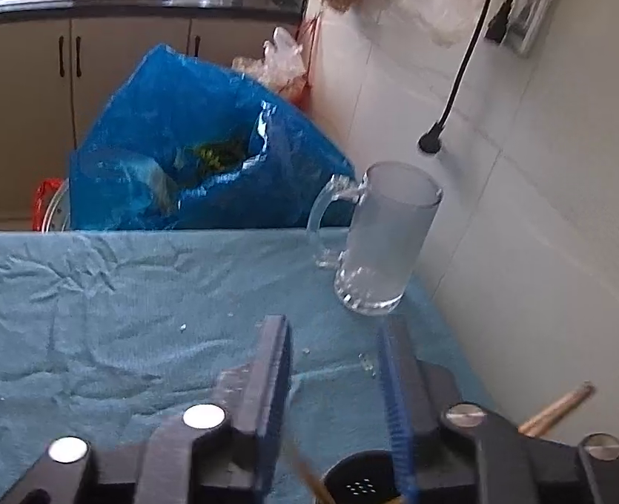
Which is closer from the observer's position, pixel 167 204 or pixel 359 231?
pixel 359 231

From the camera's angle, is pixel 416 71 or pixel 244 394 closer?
pixel 244 394

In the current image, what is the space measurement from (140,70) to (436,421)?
70.8cm

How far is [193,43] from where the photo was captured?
1.236 meters

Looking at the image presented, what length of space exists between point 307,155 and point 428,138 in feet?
0.631

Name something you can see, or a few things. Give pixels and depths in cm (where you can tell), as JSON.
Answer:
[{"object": "glass mug", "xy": [379, 246]}, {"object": "blue cloth", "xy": [44, 346], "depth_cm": 38.1}, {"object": "blue plastic bag", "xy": [206, 158], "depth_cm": 79.7}]

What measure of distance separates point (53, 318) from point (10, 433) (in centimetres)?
13.4

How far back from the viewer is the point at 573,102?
1.391 ft

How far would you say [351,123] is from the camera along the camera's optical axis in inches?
38.60

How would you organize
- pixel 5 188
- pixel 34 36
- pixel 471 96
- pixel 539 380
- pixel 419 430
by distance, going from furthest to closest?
pixel 5 188
pixel 34 36
pixel 471 96
pixel 539 380
pixel 419 430

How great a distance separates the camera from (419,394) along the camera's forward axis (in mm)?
92

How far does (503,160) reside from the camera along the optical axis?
0.548 m

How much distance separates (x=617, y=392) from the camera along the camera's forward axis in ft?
1.272

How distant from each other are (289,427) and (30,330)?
0.268 metres

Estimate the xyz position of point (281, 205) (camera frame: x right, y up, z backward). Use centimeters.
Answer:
(-4.0, 6.6, -64.7)

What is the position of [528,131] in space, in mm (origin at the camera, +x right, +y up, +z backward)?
(268, 145, -499)

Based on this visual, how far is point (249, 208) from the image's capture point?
616 mm

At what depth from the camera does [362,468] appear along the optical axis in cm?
27.1
